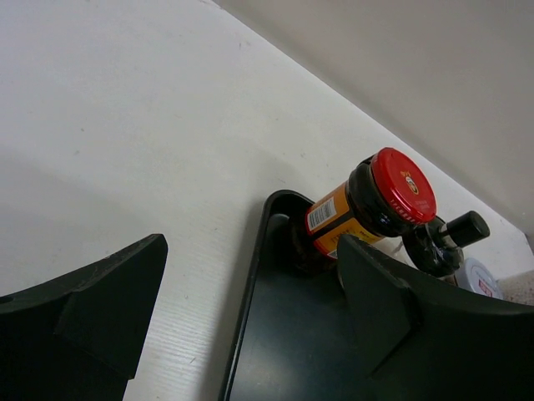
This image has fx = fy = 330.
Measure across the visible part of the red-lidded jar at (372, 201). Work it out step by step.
Actual span ≈ 12.5 cm
Edges: (293, 241), (424, 176)
Span in the image = √((424 - 293)² + (241 - 176)²) = 146 px
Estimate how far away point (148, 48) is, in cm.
36.2
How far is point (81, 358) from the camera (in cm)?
8.2
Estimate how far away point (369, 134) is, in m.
0.564
